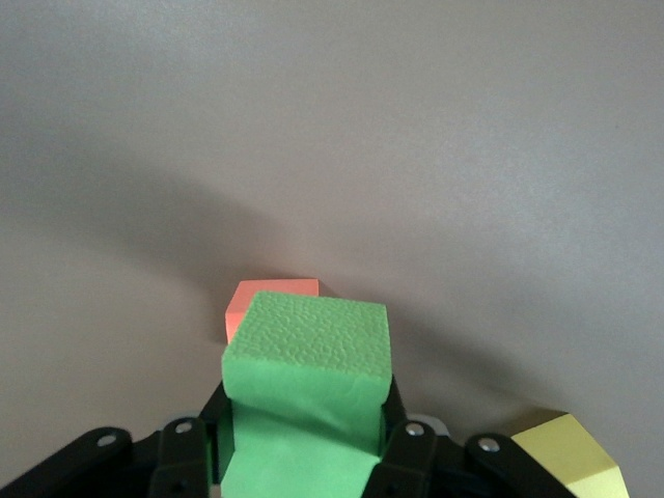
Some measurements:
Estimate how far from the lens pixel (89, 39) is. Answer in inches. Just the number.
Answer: 10.4
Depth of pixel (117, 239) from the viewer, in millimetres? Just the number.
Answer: 305
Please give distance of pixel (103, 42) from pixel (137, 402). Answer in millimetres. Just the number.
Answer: 284
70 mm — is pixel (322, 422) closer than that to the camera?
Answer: no
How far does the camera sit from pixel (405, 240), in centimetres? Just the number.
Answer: 31.3
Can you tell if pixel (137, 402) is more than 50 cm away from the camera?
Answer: no
